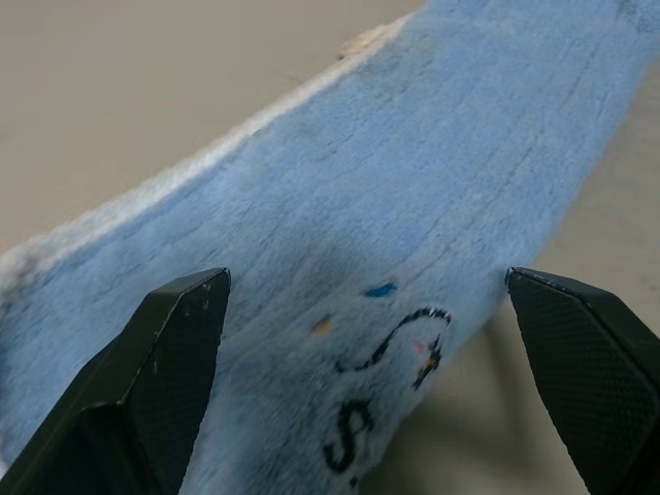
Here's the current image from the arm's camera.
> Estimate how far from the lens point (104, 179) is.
14.6 cm.
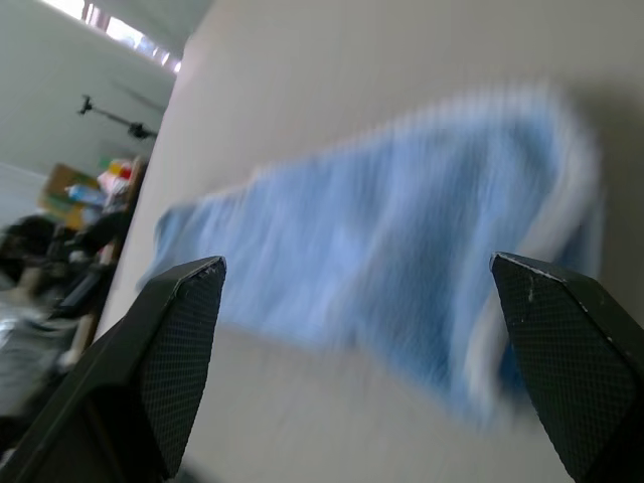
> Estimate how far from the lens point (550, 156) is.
11.7 cm.
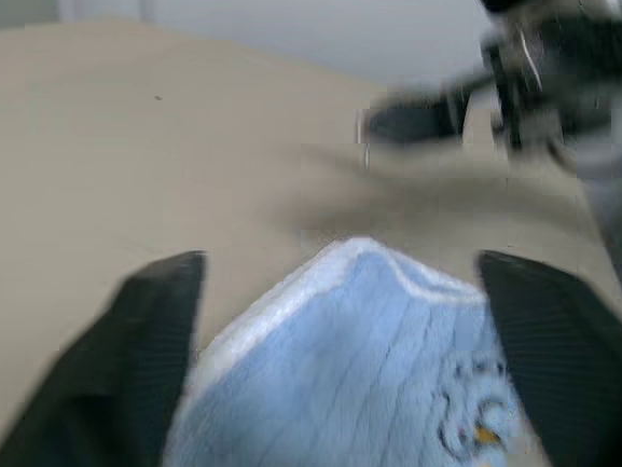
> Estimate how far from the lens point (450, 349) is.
19.9 cm.
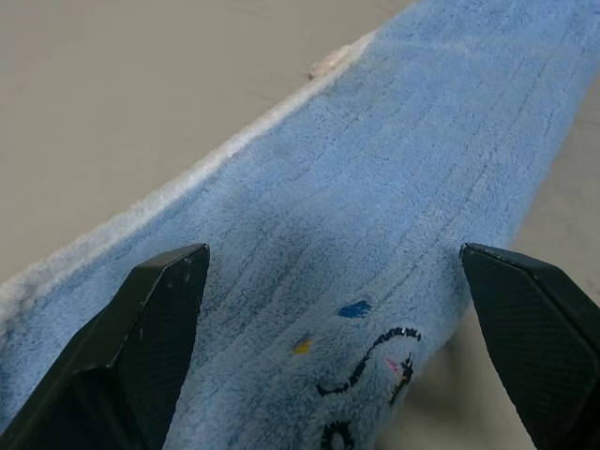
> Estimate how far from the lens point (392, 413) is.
9.0 cm.
